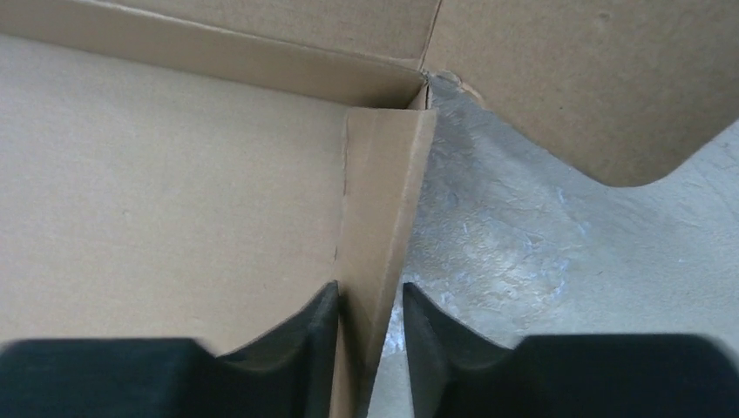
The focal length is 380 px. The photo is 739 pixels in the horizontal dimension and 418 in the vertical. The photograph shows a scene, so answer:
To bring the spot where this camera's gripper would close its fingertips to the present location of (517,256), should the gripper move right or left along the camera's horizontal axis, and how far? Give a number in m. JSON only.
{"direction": "right", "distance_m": 0.065}

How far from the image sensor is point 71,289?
0.167 metres

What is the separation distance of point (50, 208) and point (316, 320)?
144 millimetres

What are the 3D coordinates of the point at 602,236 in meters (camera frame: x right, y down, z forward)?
(0.099, 0.010, 0.164)

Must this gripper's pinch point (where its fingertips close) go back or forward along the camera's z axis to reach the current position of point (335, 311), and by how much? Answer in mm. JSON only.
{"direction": "back", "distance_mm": 32}

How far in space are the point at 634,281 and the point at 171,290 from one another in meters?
0.207

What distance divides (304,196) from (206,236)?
0.047m

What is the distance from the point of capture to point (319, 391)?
0.271 feet

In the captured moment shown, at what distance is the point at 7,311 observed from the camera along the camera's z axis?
0.166 m

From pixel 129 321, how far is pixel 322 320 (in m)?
0.123

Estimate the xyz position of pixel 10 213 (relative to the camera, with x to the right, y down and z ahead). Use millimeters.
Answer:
(-158, 0, 162)

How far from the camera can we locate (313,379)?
0.076m

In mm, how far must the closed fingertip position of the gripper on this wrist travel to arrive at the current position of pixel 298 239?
40

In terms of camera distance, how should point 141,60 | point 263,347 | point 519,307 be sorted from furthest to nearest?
point 519,307, point 141,60, point 263,347

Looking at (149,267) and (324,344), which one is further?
(149,267)

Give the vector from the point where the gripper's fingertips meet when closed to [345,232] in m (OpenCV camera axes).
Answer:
(-0.011, -0.019, 0.006)

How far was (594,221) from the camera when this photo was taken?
16.3cm

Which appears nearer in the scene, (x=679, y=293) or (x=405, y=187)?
(x=405, y=187)

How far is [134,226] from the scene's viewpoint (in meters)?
0.165

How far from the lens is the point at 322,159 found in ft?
0.526

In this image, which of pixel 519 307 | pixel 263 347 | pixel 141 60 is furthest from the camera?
pixel 519 307

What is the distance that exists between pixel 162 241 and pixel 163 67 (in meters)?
0.074

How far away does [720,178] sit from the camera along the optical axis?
0.510ft

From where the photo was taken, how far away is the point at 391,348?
183 mm

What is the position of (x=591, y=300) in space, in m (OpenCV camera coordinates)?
(0.097, 0.039, 0.170)

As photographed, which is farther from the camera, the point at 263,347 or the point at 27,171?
the point at 27,171

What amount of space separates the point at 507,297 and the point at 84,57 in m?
0.209
